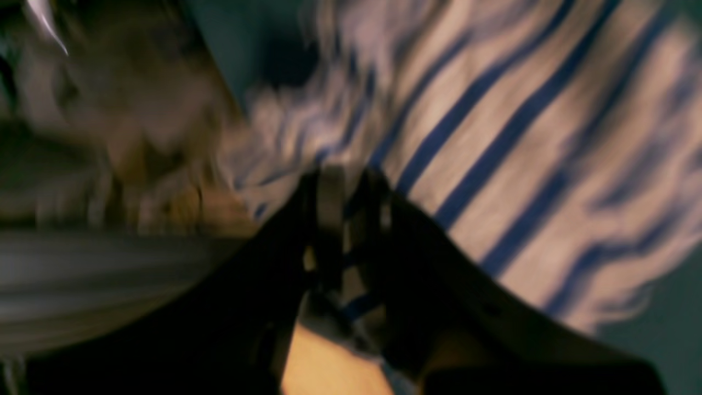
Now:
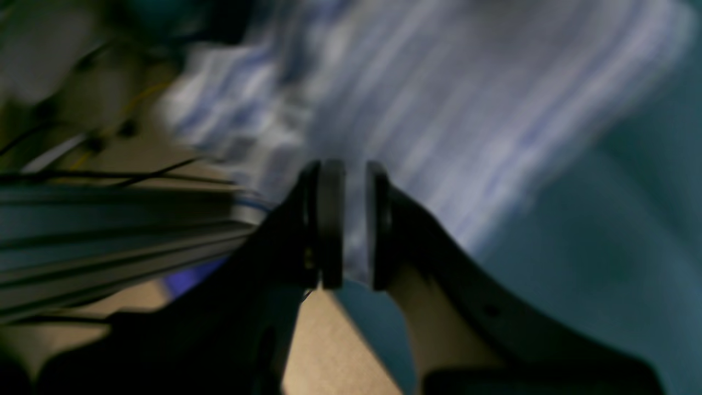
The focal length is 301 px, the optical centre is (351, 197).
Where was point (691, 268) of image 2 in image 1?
out of view
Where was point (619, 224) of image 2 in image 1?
out of view
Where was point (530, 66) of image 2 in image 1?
[646, 141]
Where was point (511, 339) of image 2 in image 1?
on the gripper
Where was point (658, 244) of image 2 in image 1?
out of view
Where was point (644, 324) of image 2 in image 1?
out of view
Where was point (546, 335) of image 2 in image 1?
on the gripper
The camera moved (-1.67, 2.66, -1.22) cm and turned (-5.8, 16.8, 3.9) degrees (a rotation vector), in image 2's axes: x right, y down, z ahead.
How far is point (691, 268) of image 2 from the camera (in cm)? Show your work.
In image 1: out of view, so can't triangulate
Estimated depth ≈ 14.6 cm
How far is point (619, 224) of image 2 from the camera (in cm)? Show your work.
In image 1: out of view, so can't triangulate
Estimated depth ≈ 15.2 cm
